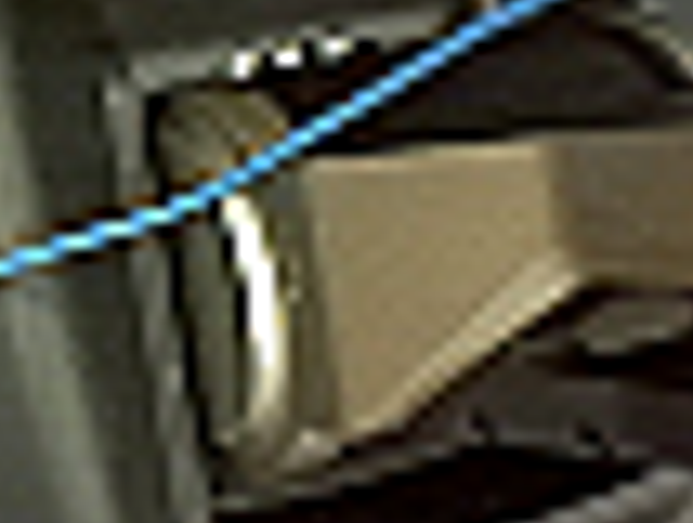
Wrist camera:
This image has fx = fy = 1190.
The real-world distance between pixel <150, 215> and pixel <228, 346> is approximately 1.8 inches.
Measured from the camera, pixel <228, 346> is 13.7 inches away.
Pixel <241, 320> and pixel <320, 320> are 1.0 inches apart.
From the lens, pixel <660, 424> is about 10.4 inches away.
